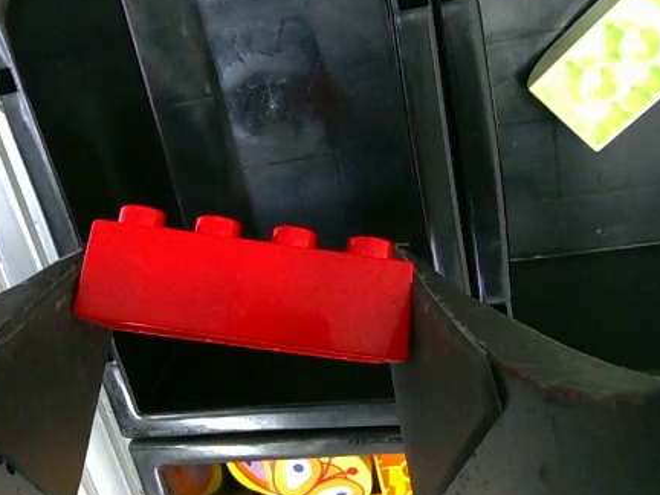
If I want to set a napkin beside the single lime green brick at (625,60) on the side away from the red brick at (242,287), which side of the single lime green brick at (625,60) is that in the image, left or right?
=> right
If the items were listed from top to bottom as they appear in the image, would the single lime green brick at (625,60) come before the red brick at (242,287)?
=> yes
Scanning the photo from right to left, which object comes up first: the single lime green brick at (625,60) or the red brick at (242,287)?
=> the single lime green brick
